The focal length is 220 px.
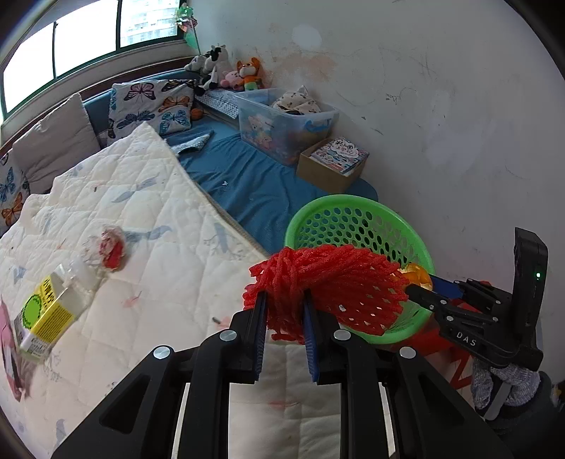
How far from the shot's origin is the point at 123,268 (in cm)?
20.9

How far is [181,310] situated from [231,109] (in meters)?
1.17

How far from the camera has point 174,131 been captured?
3.451ft

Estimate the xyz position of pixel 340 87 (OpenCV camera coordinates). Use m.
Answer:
(0.264, -0.684, 0.773)

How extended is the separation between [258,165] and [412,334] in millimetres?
833

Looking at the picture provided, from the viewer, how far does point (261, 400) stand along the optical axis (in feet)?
0.50

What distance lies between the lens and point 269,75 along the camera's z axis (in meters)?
1.00

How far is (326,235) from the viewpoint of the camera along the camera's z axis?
43.8 centimetres

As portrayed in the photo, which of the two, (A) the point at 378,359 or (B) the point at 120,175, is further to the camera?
(B) the point at 120,175

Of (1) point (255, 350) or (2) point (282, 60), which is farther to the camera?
(2) point (282, 60)

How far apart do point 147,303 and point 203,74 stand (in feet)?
5.26

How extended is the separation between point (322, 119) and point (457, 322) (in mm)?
880

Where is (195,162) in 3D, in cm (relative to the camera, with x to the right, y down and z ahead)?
(-38.0, -34.5, 86.2)

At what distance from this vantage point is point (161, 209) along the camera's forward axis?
0.27 metres

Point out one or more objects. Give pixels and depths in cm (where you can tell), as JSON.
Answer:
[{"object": "blue mat", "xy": [247, 177], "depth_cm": 83.0}, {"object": "red foam fruit net", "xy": [335, 279]}, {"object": "yellow-labelled bottle", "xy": [49, 311]}, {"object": "cardboard box", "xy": [332, 162], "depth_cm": 83.3}, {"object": "clear storage bin", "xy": [283, 124]}, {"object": "green basket", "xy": [339, 201], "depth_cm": 38.6}]

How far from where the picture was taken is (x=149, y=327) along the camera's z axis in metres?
0.18

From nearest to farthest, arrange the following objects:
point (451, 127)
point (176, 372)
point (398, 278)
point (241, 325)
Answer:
point (176, 372) < point (241, 325) < point (398, 278) < point (451, 127)

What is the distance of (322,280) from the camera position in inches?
4.51
